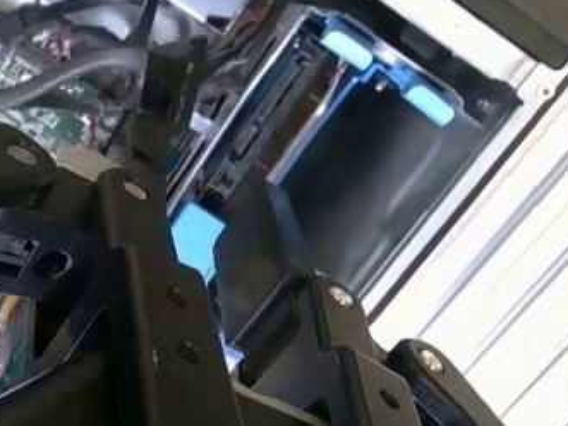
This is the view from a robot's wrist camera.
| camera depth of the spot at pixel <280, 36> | 222 mm. |
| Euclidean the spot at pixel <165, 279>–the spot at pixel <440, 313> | 352 mm. |
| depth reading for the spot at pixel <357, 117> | 347 mm. |
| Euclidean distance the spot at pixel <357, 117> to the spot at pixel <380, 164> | 63 mm. |
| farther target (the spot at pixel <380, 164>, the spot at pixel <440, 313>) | The spot at pixel <440, 313>. |
